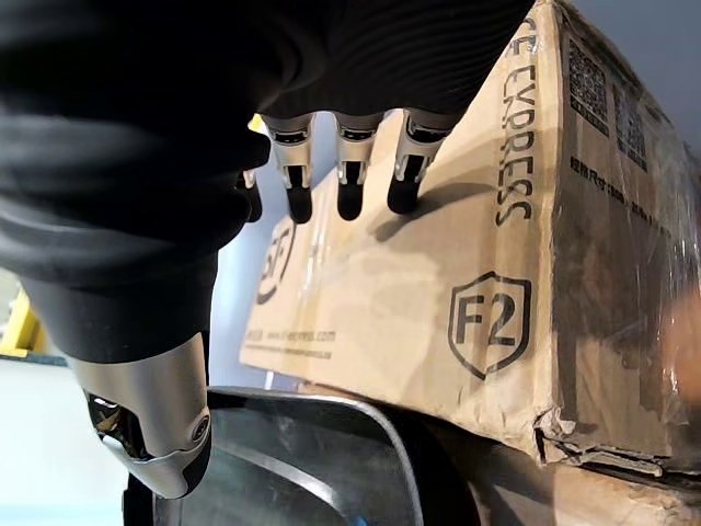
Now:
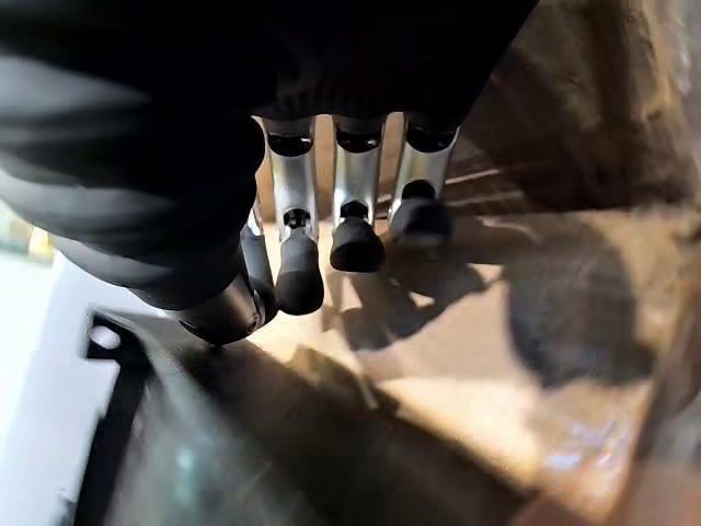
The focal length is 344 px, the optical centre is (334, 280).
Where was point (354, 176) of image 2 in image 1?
moved
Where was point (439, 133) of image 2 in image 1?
on the gripper
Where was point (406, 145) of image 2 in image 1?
on the gripper
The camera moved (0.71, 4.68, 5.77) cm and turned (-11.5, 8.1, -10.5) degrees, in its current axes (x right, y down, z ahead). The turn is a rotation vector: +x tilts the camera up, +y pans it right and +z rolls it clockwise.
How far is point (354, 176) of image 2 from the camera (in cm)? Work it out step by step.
In image 1: it moved, so can't triangulate
Estimated depth ≈ 14.3 cm
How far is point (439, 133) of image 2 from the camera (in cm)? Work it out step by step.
In image 1: it moves with the camera, so can't triangulate
Estimated depth ≈ 11.7 cm
